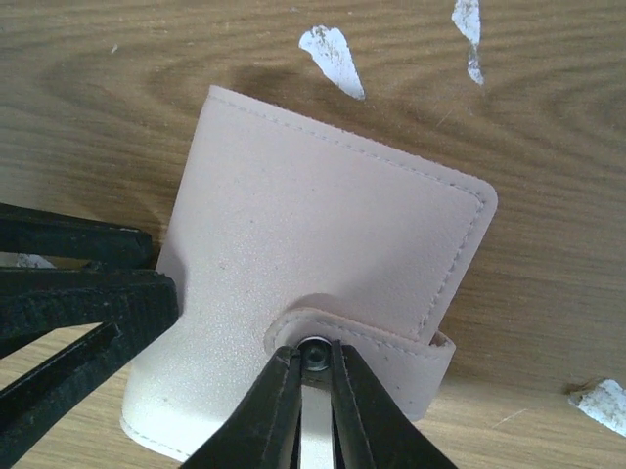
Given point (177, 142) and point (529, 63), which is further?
point (177, 142)

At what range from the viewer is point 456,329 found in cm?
10.7

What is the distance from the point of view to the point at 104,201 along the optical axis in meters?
0.12

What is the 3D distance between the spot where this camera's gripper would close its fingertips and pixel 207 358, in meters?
0.03

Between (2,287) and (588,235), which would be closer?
(2,287)

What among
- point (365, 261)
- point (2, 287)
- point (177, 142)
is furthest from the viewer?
point (177, 142)

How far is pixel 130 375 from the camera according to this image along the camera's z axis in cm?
11.2

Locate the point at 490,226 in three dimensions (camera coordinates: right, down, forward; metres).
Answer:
(0.046, -0.003, 0.101)

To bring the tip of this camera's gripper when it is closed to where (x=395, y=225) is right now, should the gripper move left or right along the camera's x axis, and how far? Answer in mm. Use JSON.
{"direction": "right", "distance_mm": 18}

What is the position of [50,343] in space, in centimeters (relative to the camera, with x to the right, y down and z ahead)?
(-9.5, 3.9, 13.6)

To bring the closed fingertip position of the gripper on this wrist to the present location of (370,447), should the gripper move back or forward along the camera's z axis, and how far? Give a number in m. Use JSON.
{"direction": "back", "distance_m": 0.041}

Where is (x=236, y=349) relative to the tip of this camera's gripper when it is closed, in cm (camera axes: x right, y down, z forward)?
(-2.1, -0.3, 0.5)

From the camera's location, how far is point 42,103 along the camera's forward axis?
119mm

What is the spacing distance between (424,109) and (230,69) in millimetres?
54

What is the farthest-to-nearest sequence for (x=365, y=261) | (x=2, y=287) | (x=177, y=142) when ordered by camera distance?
(x=177, y=142) > (x=365, y=261) > (x=2, y=287)

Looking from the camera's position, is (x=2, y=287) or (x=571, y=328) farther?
(x=571, y=328)

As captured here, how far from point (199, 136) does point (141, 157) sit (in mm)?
31

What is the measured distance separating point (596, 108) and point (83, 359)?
135mm

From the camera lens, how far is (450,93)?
96 millimetres

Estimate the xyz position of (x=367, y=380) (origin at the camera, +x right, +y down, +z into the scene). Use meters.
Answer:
(0.010, 0.028, 0.073)

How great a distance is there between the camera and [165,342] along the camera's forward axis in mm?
104

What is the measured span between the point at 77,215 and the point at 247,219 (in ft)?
0.22

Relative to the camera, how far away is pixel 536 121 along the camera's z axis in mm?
94

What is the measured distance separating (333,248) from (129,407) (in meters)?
0.08

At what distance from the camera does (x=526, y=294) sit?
0.335ft

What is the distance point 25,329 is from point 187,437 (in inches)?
2.19

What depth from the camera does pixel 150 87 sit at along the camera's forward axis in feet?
0.36
